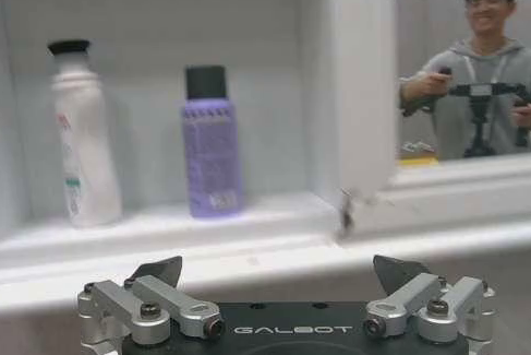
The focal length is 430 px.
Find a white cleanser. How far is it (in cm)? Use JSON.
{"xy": [82, 133], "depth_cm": 32.0}
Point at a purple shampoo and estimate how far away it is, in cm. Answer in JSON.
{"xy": [209, 144], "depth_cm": 32.8}
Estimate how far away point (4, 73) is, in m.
0.35
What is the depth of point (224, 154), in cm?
33.3
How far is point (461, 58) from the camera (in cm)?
36.4
